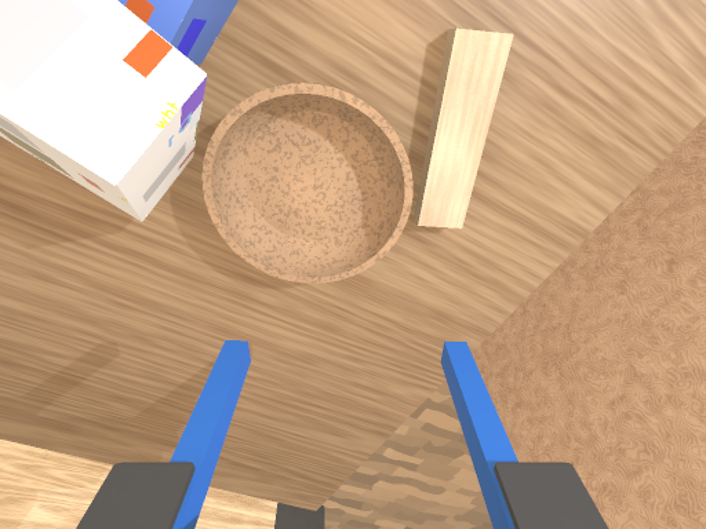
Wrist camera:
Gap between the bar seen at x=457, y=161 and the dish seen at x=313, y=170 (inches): 0.5
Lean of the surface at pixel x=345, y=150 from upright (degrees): 90
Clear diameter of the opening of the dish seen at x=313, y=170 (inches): 3.7
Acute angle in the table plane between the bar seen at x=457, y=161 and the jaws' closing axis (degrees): 86
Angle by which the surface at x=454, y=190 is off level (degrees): 0
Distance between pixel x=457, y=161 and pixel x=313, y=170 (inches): 3.0
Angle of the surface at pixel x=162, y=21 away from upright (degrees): 90
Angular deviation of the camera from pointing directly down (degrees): 32
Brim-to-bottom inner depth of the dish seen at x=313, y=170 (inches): 0.9
